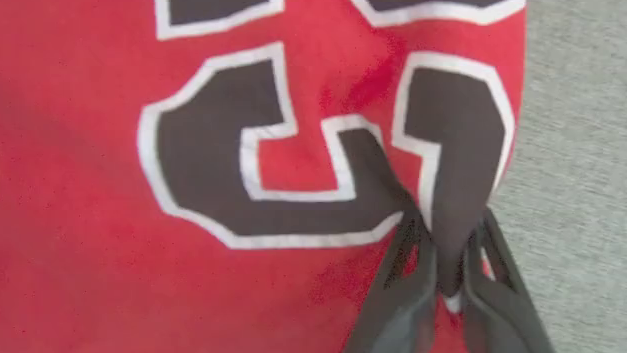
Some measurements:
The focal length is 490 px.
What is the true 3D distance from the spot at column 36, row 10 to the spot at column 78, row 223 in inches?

2.0 inches.

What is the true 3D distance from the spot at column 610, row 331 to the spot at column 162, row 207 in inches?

5.5 inches.

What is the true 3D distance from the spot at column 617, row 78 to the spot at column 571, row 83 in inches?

0.7 inches.

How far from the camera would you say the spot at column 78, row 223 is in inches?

5.6 inches.

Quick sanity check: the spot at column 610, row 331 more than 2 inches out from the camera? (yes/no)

Yes.

